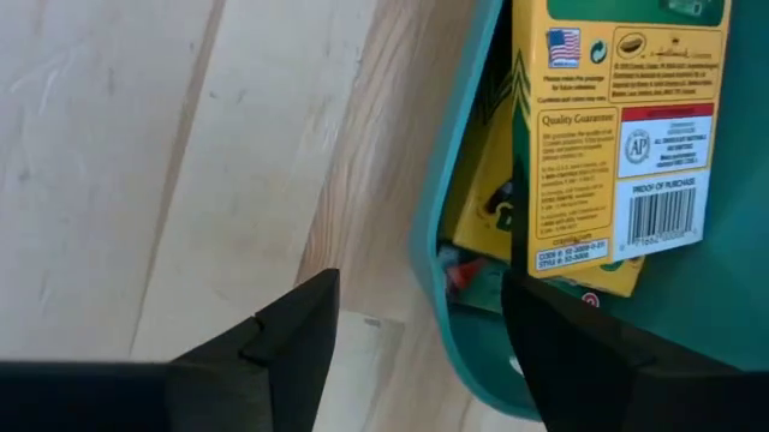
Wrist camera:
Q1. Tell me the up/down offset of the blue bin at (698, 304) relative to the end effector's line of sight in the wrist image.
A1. Down: 1.4 centimetres

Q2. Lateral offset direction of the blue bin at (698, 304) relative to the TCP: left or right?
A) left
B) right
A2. B) right

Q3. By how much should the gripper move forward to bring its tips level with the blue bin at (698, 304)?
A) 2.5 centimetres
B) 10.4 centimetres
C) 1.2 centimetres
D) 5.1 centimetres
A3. C) 1.2 centimetres

